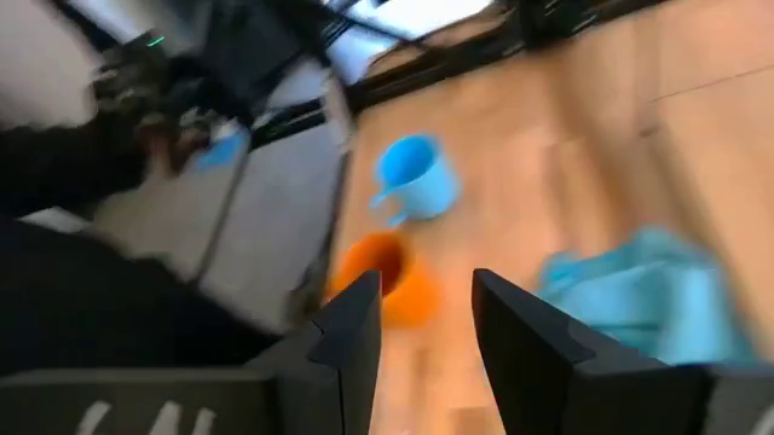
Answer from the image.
> For alignment with the blue mug at [433, 180], what lateral step should the arm take (cm)?
Right 3.8 centimetres.
> In the left-right direction, how far is the orange-brown mug at [382, 254] from the fingers (cm)?
Left 2.5 centimetres.
> If the gripper moves 30 centimetres in the direction it points, is it still short of the blue mug at [433, 180], or not? True or false?
True.
> gripper pushed 63 centimetres where it points... still short of the orange-brown mug at [382, 254]? True or false?
False.
